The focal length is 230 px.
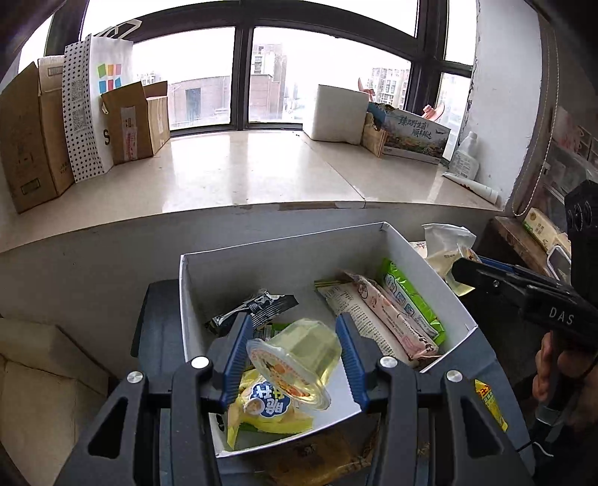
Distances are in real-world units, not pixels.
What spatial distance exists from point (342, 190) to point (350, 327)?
1.018ft

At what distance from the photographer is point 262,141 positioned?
0.58 metres

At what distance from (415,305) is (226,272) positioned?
250 mm

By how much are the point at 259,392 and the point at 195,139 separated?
0.69 meters

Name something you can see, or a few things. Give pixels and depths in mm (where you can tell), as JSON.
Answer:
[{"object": "yellow packet", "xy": [267, 411], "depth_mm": 168}, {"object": "jelly cup", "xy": [294, 364], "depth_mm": 90}, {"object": "window sill", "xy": [242, 175]}, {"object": "black packet", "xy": [257, 307], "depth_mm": 240}, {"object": "white box", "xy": [429, 270], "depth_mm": 261}]

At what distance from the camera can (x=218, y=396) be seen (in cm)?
6.5

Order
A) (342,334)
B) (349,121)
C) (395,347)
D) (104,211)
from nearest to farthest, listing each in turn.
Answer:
1. (342,334)
2. (395,347)
3. (104,211)
4. (349,121)

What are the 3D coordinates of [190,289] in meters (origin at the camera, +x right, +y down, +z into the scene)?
(-0.124, 0.036, 0.250)

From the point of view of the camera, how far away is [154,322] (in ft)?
0.96

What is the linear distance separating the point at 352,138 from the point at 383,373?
71.4 centimetres

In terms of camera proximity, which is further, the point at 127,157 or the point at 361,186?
the point at 127,157

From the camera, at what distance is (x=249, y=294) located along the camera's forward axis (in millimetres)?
311

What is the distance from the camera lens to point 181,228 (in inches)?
11.79

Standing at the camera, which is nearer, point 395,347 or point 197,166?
point 395,347

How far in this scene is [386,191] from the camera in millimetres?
397

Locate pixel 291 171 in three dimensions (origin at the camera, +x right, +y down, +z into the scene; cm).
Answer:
(-0.7, -16.7, 41.5)

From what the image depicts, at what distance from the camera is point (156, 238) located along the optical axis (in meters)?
0.30

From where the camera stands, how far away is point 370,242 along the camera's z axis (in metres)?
0.33
